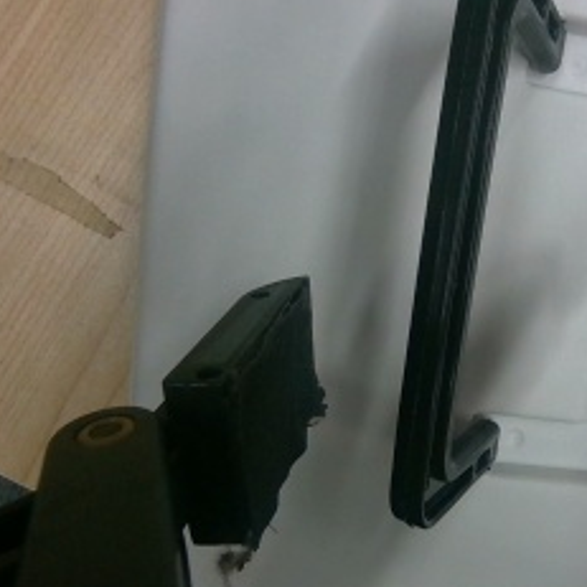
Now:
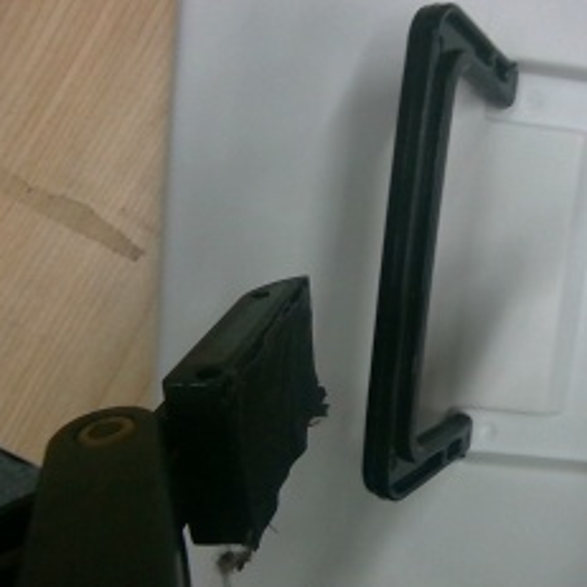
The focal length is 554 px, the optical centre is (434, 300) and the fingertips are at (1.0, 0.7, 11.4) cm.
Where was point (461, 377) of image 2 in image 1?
[489, 380]
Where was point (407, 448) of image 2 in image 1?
[442, 467]
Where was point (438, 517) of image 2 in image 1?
[458, 535]
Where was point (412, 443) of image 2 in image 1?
[447, 461]
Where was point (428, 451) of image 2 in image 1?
[459, 467]
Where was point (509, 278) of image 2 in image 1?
[549, 268]
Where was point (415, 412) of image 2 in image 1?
[450, 426]
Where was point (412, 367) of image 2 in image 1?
[452, 374]
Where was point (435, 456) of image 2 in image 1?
[466, 471]
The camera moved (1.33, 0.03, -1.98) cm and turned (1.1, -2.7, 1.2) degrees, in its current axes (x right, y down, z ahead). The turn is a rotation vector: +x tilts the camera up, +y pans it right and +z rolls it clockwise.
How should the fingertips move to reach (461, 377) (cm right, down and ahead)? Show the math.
Same point in image 1: (489, 380)
Lens distortion: small
Corrected for the turn = (489, 380) rotated by (-1.1, 2.7, -1.2) degrees = (518, 390)
Disparity in x = 518 − 461 = 57 px
Pixels from centre = 518 − 434 = 84 px
Depth = (focal length × move right − pixels from centre × move ahead) / disparity = (554 × 1.33 − 84 × (-1.98)) / 57 = (736.82 − (-166.32)) / 57 = 903.14 / 57 = 15.8 cm
Right of the camera = (x − centre x) × depth / focal length = (461 − 434) × 15.8 / 554 = 0.8 cm
Down from the camera = (y − centre y) × depth / focal length = (377 − 300) × 15.8 / 554 = 2.2 cm
Offset = (right, down, depth) − fingertips = (0.8, 2.2, 15.8) − (1.0, 0.7, 11.4) = (-0.2, 1.5, 4.4) cm
Is that point where the fingertips would close? no
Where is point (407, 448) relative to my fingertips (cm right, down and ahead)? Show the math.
Same point in image 1: (442, 467)
Lens distortion: small
Corrected for the turn = (442, 467) rotated by (-1.1, 2.7, -1.2) degrees = (472, 479)
Disparity in x = 472 − 407 = 65 px
Pixels from centre = 472 − 434 = 38 px
Depth = (focal length × move right − pixels from centre × move ahead) / disparity = (554 × 1.33 − 38 × (-1.98)) / 65 = (736.82 − (-75.24)) / 65 = 812.06 / 65 = 12.5 cm
Right of the camera = (x − centre x) × depth / focal length = (407 − 434) × 12.5 / 554 = -0.6 cm
Down from the camera = (y − centre y) × depth / focal length = (448 − 300) × 12.5 / 554 = 3.3 cm
Offset = (right, down, depth) − fingertips = (-0.6, 3.3, 12.5) − (1.0, 0.7, 11.4) = (-1.6, 2.6, 1.1) cm
Is that point where the fingertips would close? no
